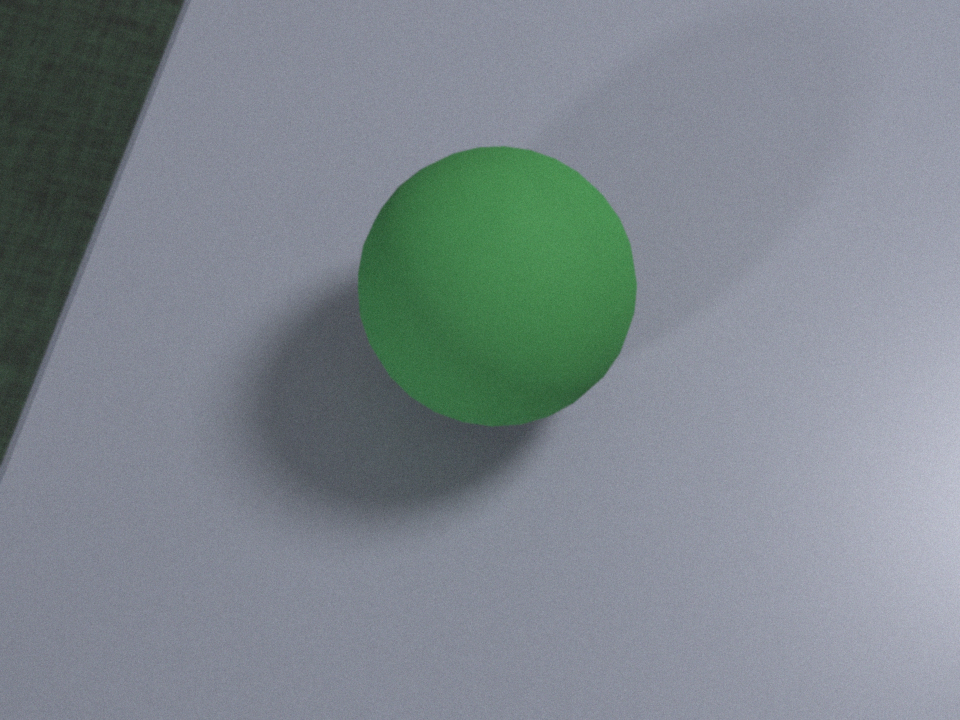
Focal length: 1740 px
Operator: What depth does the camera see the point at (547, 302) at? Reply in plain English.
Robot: I'd estimate 32.7 centimeters.
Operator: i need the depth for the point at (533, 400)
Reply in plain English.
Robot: That's 33.9 centimeters.
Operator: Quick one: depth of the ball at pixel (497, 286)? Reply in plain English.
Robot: About 32.5 centimeters from the camera.
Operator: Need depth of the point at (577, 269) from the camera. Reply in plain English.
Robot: Maybe 33.0 centimeters.
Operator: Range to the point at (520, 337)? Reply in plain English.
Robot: I'd estimate 32.8 centimeters.
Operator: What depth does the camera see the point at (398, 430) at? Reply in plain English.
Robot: The depth is 37.0 centimeters.
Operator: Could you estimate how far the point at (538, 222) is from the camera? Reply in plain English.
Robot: I'd say 32.9 centimeters.
